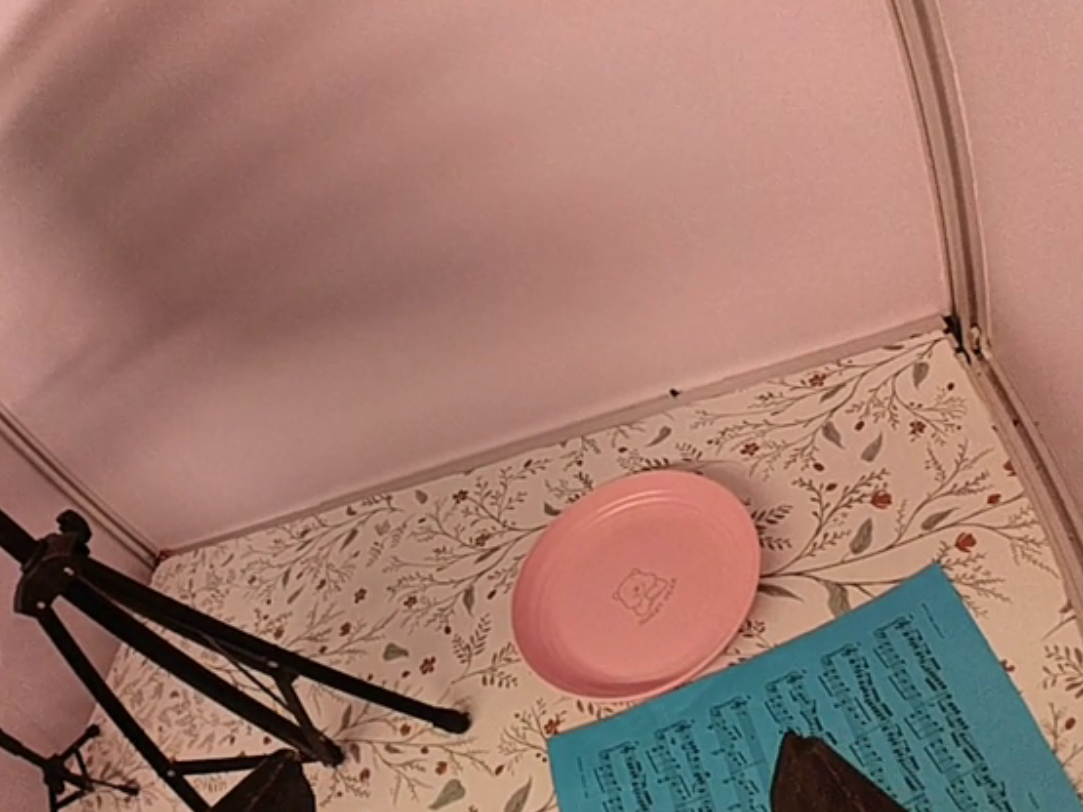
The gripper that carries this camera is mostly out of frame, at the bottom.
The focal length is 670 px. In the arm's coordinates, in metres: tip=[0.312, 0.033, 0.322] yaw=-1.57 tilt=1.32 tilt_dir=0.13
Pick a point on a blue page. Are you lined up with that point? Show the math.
Blue page: at (900, 684)
Spot straight below the gripper: below the image
Gap right in the image ≈ 0.086 m
Gap up in the image ≈ 0.128 m
Image right, in the arm's axes = (cos(yaw), sin(yaw)) = (cos(-1.57), sin(-1.57)) = (0.001, -1.000)
Image up, in the arm's axes = (-sin(yaw), cos(yaw)) = (1.000, 0.001)
Move = gap right * image right + gap up * image up = 0.086 * (0.001, -1.000) + 0.128 * (1.000, 0.001) = (0.128, -0.086) m
Target = tip + move = (0.312, 0.033) + (0.128, -0.086) = (0.440, -0.053) m
Length of the move = sqrt(0.128^2 + (-0.086)^2) = 0.154 m
Lined up (within 0.02 m)? 0.154 >= 0.02, so no
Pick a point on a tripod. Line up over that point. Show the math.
Tripod: at (59, 570)
Spot straight below the gripper: below the image
Gap right in the image ≈ -0.337 m
Gap up in the image ≈ 0.162 m
Image right, in the arm's axes = (cos(yaw), sin(yaw)) = (cos(-1.57), sin(-1.57)) = (0.001, -1.000)
Image up, in the arm's axes = (-sin(yaw), cos(yaw)) = (1.000, 0.001)
Move = gap right * image right + gap up * image up = -0.337 * (0.001, -1.000) + 0.162 * (1.000, 0.001) = (0.162, 0.337) m
Target = tip + move = (0.312, 0.033) + (0.162, 0.337) = (0.474, 0.370) m
Length of the move = sqrt(0.162^2 + 0.337^2) = 0.374 m
Lined up before the move (within 0.02 m)? 0.374 >= 0.02, so no
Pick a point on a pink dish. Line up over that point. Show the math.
Pink dish: at (637, 586)
Spot straight below the gripper: below the image
Gap right in the image ≈ -0.073 m
Gap up in the image ≈ 0.264 m
Image right, in the arm's axes = (cos(yaw), sin(yaw)) = (cos(-1.57), sin(-1.57)) = (0.001, -1.000)
Image up, in the arm's axes = (-sin(yaw), cos(yaw)) = (1.000, 0.001)
Move = gap right * image right + gap up * image up = -0.073 * (0.001, -1.000) + 0.264 * (1.000, 0.001) = (0.264, 0.073) m
Target = tip + move = (0.312, 0.033) + (0.264, 0.073) = (0.576, 0.106) m
Length of the move = sqrt(0.264^2 + 0.073^2) = 0.274 m
Lined up before the move (within 0.02 m)? 0.274 >= 0.02, so no
